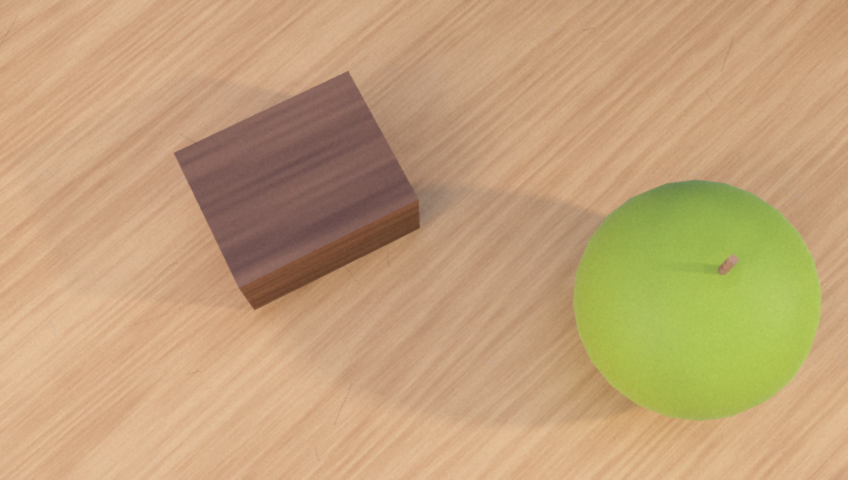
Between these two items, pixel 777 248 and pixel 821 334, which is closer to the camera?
pixel 777 248

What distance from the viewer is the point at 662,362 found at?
27.4 cm

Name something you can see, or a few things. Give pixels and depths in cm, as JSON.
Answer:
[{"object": "block", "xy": [300, 190], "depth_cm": 31.4}]

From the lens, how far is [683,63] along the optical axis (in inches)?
14.02

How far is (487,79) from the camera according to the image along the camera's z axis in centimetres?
35.5

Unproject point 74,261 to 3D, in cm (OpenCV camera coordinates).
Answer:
(-11.2, 0.7, 33.8)

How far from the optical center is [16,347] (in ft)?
1.08

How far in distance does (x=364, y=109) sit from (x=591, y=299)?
9.1cm

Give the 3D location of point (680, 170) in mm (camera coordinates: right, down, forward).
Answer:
(84, -23, 345)

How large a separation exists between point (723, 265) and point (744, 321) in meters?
0.02

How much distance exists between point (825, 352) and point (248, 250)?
0.18 meters

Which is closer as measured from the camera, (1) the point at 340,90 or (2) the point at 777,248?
(2) the point at 777,248

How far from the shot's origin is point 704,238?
10.78 inches

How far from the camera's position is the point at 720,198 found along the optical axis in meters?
0.28

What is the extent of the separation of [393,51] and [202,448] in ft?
0.47

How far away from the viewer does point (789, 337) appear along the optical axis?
273mm

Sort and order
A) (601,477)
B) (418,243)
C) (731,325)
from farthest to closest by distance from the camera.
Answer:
1. (418,243)
2. (601,477)
3. (731,325)

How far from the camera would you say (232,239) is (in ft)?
1.02
